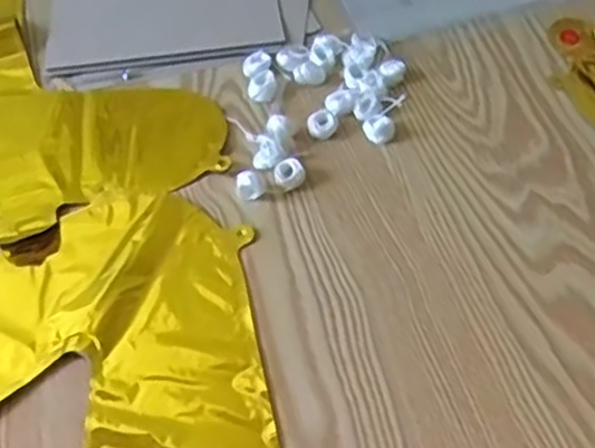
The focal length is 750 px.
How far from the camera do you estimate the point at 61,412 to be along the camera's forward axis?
16.10 inches

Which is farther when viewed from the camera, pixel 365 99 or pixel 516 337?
pixel 365 99

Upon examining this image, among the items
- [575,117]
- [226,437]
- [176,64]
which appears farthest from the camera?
[176,64]

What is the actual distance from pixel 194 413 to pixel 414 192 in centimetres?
20.9

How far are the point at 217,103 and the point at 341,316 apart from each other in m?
0.216

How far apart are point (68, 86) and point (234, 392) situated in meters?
0.317

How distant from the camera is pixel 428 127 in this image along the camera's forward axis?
549mm

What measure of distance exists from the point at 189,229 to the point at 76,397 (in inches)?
5.17

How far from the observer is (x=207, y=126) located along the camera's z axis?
22.00 inches

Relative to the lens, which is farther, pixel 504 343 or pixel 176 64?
pixel 176 64

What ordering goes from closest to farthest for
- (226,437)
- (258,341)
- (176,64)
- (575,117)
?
(226,437) → (258,341) → (575,117) → (176,64)

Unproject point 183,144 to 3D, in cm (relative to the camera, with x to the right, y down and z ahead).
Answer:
(-8.3, -5.7, 54.7)

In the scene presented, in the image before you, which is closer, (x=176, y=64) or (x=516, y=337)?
(x=516, y=337)

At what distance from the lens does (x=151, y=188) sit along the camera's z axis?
0.520 metres

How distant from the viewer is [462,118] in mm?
557

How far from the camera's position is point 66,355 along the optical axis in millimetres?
431

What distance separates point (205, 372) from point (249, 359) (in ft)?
0.084

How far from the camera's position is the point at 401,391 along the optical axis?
409 millimetres

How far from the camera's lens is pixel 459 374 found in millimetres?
414

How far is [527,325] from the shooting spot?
0.431m

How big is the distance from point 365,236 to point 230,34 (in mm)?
244

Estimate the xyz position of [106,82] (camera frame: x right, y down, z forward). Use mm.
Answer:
(-153, -114, 607)

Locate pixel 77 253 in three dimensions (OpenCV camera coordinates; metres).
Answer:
(-0.142, 0.019, 0.484)
